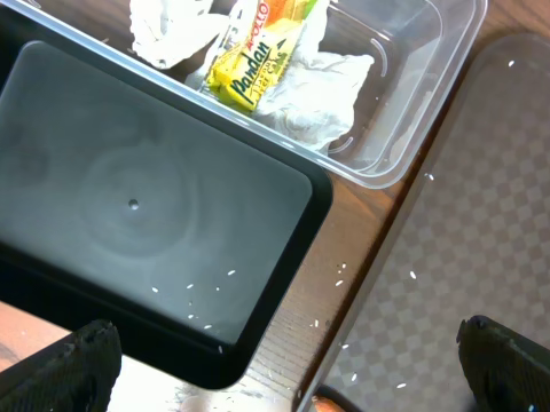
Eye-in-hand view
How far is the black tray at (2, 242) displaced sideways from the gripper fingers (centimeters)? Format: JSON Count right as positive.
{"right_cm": -22.7}

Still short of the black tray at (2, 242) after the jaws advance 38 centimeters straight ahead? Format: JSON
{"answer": false}

